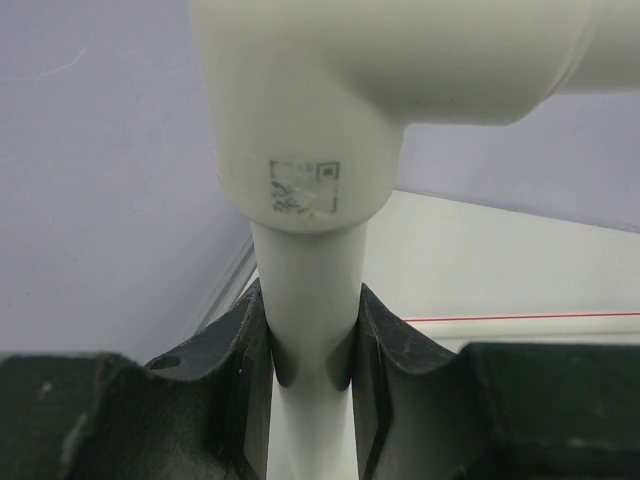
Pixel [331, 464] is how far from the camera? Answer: 6.4 inches
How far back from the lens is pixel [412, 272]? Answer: 20.7 inches
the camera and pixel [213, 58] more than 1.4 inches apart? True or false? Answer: true
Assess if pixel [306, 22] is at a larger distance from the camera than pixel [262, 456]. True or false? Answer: false
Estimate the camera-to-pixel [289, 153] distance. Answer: 2.6 inches
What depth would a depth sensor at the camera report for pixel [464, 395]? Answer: 1.6 inches
